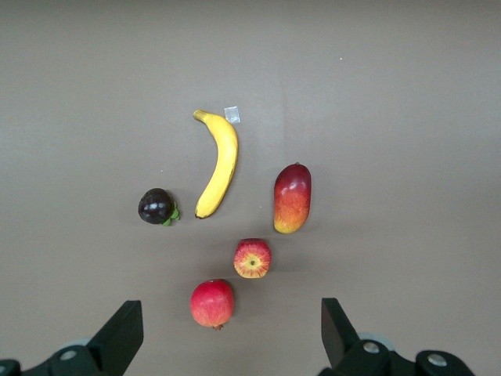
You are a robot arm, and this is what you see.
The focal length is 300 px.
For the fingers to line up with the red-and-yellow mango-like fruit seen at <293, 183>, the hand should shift 7.5 centimetres right.
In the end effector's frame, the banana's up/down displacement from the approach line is 13.0 centimetres up.
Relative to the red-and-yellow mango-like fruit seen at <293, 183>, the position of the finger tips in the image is lower.
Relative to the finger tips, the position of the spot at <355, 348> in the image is lower.
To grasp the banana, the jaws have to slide left.
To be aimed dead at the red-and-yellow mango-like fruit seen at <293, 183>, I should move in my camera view up.
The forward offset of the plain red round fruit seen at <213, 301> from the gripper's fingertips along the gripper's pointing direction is 33.8 centimetres.
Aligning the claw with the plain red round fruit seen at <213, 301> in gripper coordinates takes 5.8 centimetres left and 15.5 centimetres down.
